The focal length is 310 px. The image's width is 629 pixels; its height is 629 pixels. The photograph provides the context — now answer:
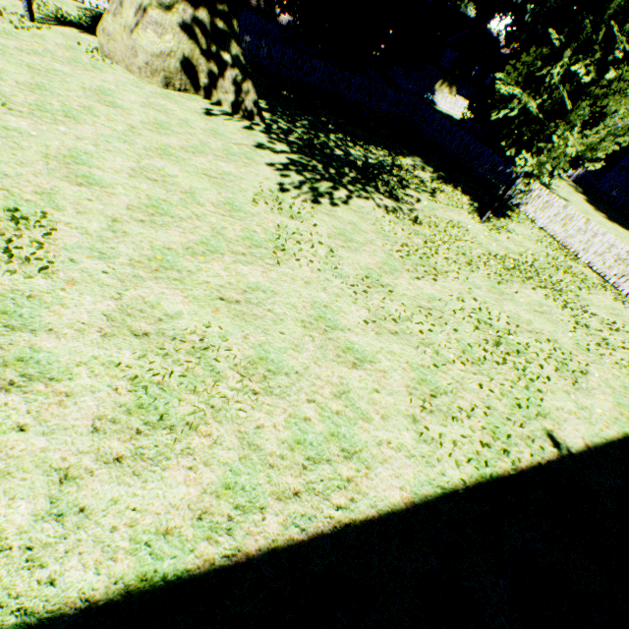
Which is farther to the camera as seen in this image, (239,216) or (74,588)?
(239,216)

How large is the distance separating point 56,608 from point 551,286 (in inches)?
482

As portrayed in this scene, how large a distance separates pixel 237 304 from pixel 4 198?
382cm

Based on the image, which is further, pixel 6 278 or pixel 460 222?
pixel 460 222

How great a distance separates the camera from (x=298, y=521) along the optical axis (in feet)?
10.3

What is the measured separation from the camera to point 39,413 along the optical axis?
9.92 ft

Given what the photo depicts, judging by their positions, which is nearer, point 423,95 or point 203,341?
point 203,341

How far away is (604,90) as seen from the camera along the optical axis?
328 inches

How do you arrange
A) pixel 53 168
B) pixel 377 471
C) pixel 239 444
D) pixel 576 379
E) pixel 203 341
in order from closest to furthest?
pixel 239 444 → pixel 377 471 → pixel 203 341 → pixel 53 168 → pixel 576 379

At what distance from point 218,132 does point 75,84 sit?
3.64 meters

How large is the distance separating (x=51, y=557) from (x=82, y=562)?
0.72ft

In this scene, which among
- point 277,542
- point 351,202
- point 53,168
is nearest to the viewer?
point 277,542

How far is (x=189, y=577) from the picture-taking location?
2.60 m

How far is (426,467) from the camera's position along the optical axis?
13.3 ft

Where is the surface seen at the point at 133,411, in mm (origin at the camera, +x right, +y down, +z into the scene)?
(-1911, 1020, 3314)

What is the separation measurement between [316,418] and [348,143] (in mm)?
13231

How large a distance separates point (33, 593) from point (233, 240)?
16.5 ft

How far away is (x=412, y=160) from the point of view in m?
16.2

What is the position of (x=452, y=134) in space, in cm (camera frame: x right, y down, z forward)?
(816, -1065, 1858)

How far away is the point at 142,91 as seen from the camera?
9.38 meters

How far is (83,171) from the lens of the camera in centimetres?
580

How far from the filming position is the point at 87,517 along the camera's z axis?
2.64m

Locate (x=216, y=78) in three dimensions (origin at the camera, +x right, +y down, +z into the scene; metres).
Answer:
(-3.23, -7.80, 10.38)
